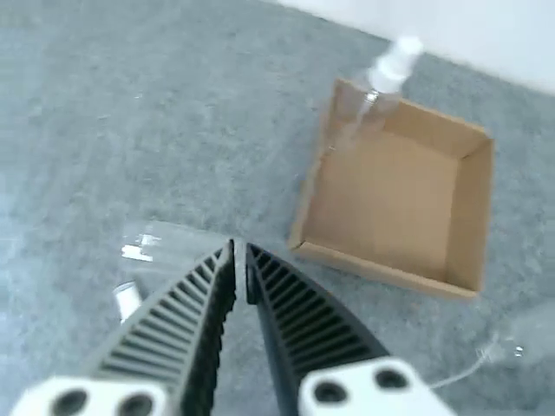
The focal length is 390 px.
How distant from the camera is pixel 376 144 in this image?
43.1 cm

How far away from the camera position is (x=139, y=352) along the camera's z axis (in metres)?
0.088

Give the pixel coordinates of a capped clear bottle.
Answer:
(381, 87)

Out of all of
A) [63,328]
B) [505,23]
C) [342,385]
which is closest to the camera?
[342,385]

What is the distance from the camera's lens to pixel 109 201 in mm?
347

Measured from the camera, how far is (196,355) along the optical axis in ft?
0.294

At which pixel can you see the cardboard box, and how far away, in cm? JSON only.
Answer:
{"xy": [381, 269], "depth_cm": 32.5}

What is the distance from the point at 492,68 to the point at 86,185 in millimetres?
498

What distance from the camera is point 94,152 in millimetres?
364

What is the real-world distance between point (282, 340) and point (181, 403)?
0.025m

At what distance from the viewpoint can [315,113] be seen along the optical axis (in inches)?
16.66

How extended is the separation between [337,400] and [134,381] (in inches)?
1.65

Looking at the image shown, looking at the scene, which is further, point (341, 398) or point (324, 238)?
point (324, 238)

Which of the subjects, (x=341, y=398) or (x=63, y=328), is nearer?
(x=341, y=398)

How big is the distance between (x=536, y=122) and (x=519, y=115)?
2.4 cm

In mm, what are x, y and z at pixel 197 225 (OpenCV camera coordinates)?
(-70, 14, 346)

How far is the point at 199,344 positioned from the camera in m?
0.093

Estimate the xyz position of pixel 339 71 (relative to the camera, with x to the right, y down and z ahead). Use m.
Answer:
(0.073, -0.159, 0.448)

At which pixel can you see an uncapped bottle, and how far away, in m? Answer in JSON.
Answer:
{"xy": [166, 247], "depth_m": 0.331}

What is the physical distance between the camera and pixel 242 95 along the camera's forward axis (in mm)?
414
